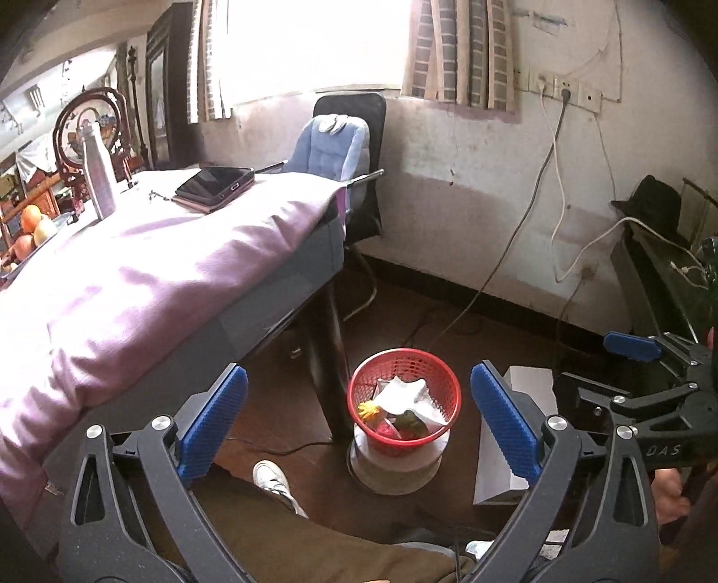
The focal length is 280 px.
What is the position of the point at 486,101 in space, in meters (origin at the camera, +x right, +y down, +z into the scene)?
(0.364, -0.533, 0.601)

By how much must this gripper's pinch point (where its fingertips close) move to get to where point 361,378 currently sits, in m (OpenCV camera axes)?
(0.003, 0.145, 0.394)

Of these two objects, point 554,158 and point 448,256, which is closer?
point 554,158

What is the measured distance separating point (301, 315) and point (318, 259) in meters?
0.130

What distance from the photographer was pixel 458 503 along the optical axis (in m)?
0.600

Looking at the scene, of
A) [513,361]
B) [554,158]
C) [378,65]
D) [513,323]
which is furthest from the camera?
[513,323]

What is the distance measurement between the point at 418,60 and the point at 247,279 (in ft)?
2.680

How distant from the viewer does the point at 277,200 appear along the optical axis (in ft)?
0.934

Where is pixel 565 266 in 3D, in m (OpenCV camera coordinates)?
(0.786, -0.077, 0.846)

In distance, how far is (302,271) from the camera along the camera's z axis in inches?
12.16

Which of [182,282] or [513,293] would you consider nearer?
[182,282]

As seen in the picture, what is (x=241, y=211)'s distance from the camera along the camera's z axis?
0.873ft

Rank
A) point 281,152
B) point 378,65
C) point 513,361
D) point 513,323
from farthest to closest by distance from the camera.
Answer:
point 281,152 > point 513,323 > point 513,361 > point 378,65

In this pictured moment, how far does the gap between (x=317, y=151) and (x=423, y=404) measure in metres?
0.948

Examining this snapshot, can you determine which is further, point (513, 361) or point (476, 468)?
point (513, 361)

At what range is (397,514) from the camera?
1.957ft

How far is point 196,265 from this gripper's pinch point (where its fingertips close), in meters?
0.160

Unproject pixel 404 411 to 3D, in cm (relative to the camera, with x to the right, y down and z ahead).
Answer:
(7.9, 22.2, 45.4)

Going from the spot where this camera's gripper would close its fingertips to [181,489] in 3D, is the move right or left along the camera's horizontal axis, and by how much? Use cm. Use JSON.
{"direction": "left", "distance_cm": 4.1}

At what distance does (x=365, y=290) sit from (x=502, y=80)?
1086 mm

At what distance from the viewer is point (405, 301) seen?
4.244 ft

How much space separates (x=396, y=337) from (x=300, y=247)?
0.903m

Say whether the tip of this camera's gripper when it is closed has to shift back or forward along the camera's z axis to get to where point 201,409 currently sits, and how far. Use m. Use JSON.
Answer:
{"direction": "back", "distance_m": 0.056}

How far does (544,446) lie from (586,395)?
87mm

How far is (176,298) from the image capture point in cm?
17.6

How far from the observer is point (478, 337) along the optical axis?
1.103 meters

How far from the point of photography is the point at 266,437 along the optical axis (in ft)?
2.614
